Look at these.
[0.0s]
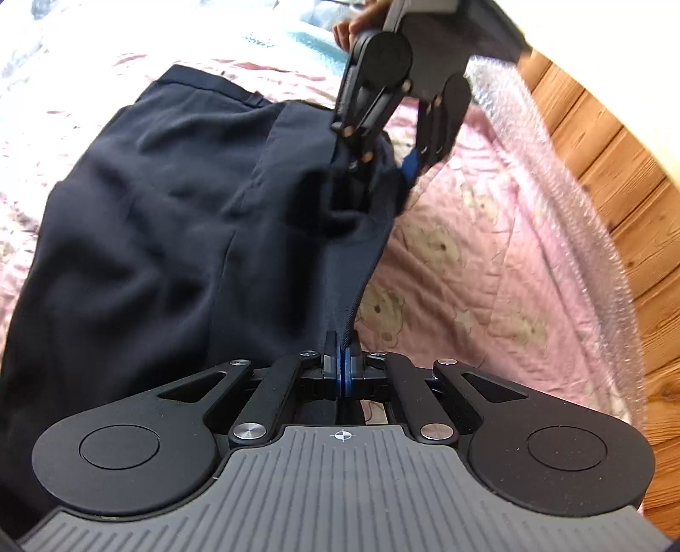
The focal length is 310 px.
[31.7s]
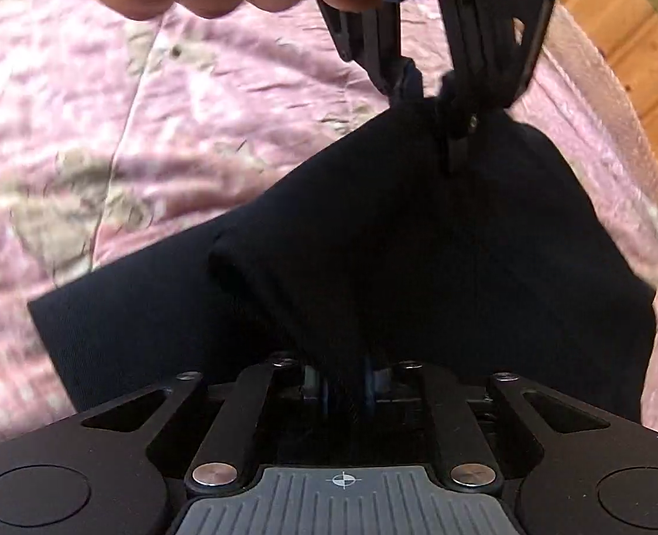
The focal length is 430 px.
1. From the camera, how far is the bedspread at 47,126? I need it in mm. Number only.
160
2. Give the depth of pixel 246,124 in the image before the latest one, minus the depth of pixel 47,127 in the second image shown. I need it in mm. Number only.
138
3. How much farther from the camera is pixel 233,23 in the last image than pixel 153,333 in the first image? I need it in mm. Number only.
68
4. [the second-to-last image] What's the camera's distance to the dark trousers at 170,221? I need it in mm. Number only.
225
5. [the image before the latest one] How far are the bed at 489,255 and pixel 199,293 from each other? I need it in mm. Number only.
297
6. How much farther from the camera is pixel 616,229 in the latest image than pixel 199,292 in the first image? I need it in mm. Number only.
199
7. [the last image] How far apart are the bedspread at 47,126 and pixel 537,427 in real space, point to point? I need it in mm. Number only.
211
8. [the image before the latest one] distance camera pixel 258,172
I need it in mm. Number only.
263
